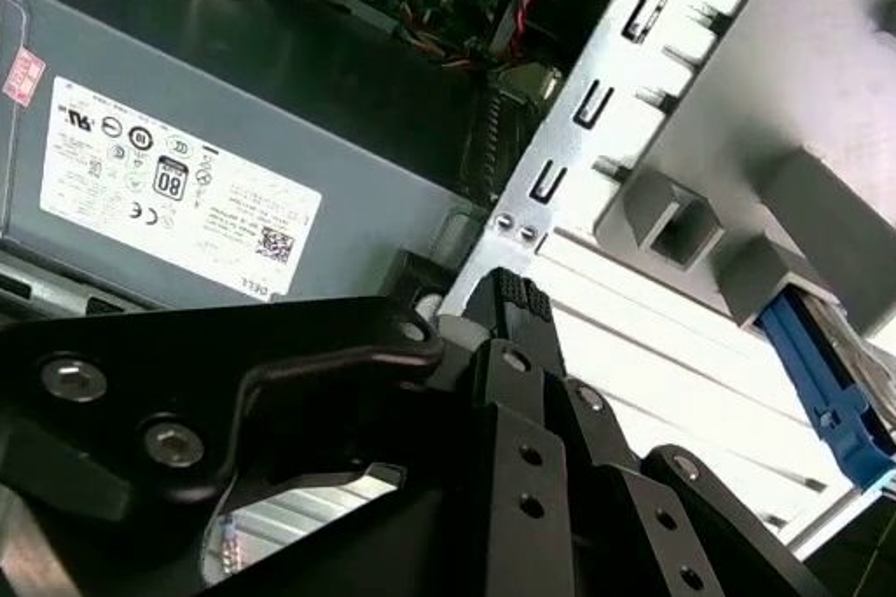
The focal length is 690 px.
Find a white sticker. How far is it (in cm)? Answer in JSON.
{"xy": [133, 180], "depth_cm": 20.1}
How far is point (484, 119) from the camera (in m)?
0.269
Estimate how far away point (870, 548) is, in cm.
161.3
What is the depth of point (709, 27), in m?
0.311
